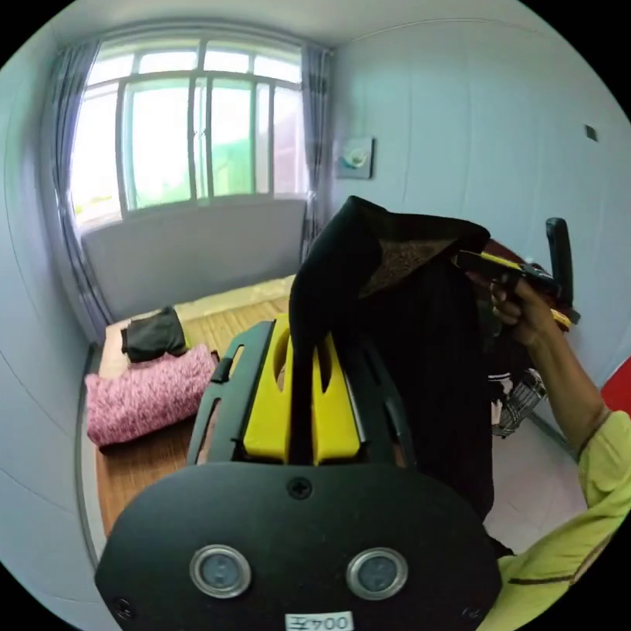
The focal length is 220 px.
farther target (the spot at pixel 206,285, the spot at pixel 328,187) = spot at pixel 328,187
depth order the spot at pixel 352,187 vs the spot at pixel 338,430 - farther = spot at pixel 352,187
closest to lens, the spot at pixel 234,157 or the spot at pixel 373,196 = spot at pixel 234,157
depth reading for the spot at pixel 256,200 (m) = 2.1
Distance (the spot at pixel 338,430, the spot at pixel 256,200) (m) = 2.5
